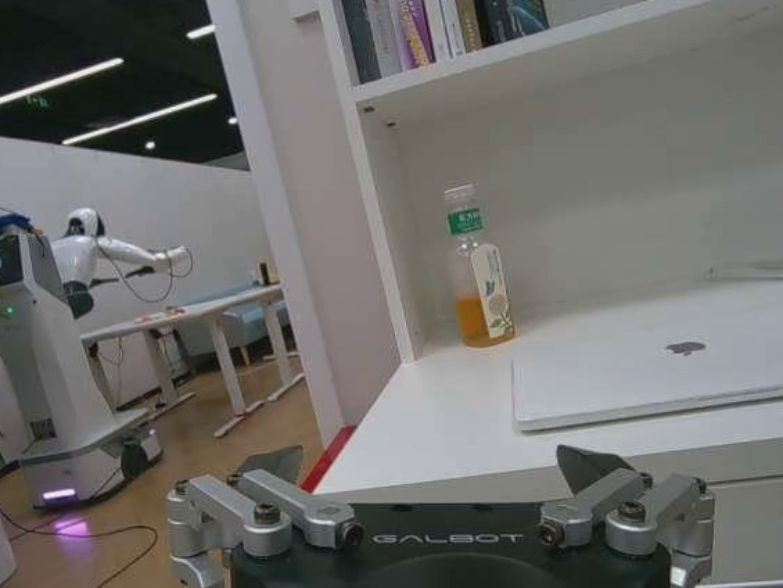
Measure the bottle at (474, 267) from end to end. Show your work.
Real size ≈ 19.6 cm
Endpoints: (459, 187), (490, 345)
Size in pixels = √((490 − 459)² + (345 − 187)²) = 161 px
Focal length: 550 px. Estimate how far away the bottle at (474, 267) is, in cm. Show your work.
Distance from the camera = focal length × real size / size in pixels = 550 × 19.6 / 161 = 67.0 cm
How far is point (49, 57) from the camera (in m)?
5.497
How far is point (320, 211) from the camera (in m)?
0.904
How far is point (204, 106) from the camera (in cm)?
599.6
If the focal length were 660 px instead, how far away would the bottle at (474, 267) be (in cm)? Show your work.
Distance from the camera = focal length × real size / size in pixels = 660 × 19.6 / 161 = 80.3 cm
